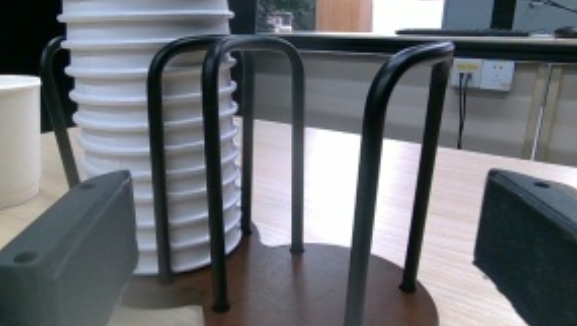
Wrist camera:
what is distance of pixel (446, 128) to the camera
Estimated at 144.9 centimetres.
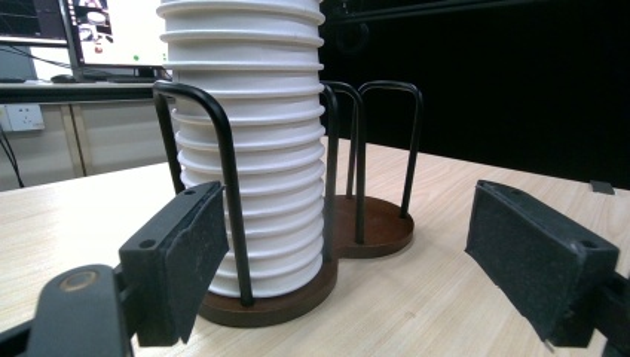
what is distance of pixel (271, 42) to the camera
Estimated at 14.7 centimetres.
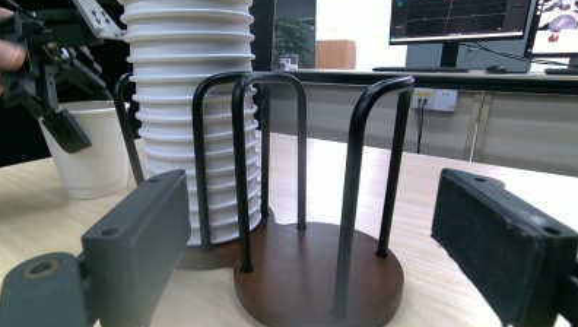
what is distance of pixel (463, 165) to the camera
Estimated at 44.0 centimetres.
